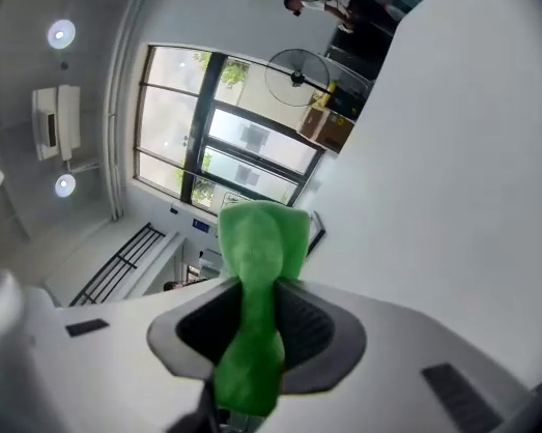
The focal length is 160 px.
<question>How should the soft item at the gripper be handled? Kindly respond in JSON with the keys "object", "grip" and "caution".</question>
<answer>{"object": "green cloth-like item", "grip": "gentle but secure pinch", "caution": "keep loose ends from catching in the jaws"}</answer>
<question>Which is the more faraway one, the cloth at <257, 278> or the spot at pixel <173, 197>?</question>
<answer>The spot at pixel <173, 197>.</answer>
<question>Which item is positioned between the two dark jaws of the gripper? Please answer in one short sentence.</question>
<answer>A soft green item resembling cloth is between the two jaws.</answer>
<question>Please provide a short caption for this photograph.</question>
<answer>Wide-angle wrist view of an indoor workspace</answer>
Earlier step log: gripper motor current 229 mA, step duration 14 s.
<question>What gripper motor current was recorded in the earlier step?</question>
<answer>229 mA</answer>
